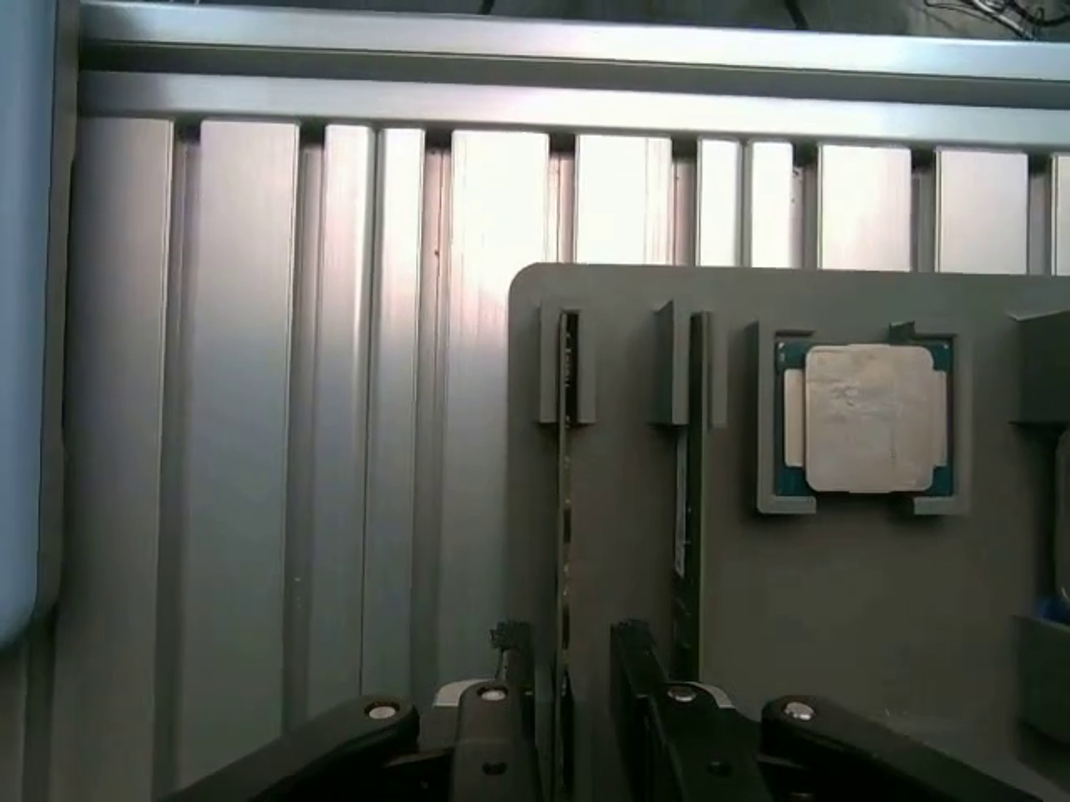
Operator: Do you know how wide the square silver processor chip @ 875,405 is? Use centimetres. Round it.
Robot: 4 cm
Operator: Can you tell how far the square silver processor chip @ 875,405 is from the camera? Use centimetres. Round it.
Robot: 19 cm
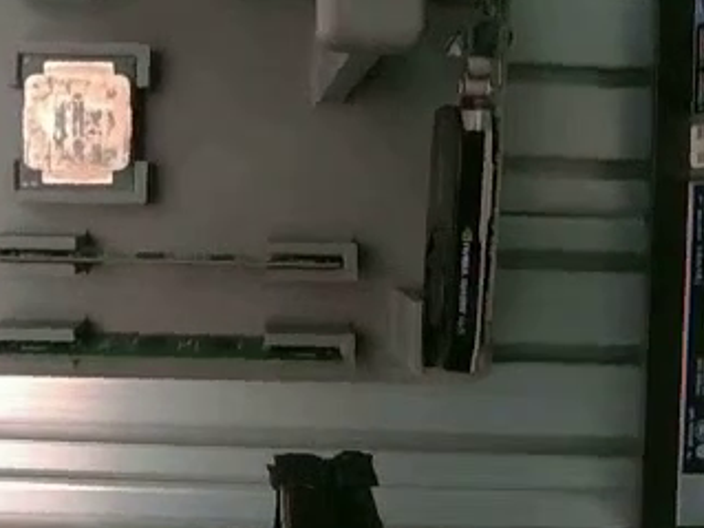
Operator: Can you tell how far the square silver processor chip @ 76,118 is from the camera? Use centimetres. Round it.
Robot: 35 cm
